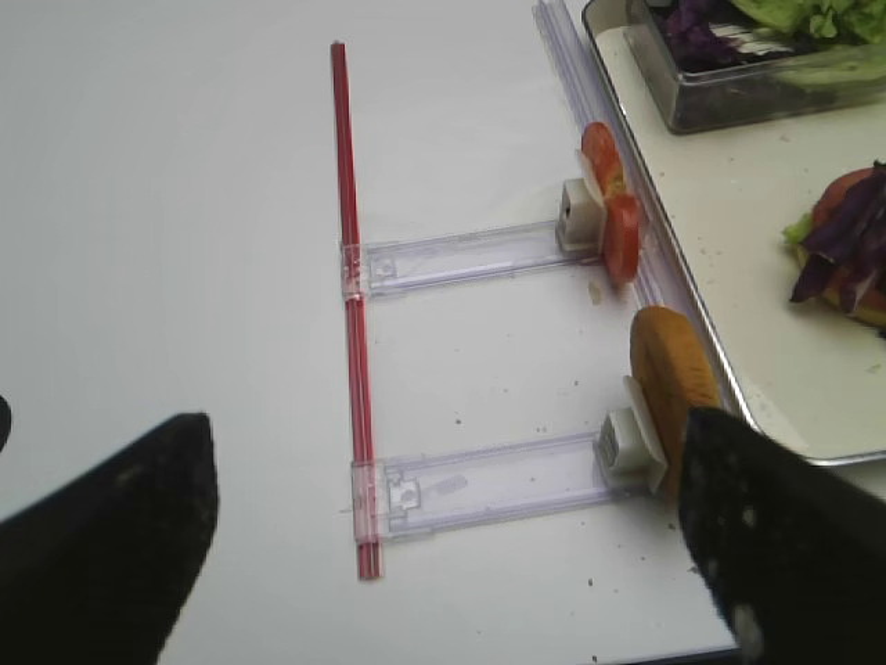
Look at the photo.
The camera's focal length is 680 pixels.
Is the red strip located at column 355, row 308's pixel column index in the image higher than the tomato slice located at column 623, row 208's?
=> No.
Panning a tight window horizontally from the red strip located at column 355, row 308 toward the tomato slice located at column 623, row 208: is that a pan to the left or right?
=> Right.
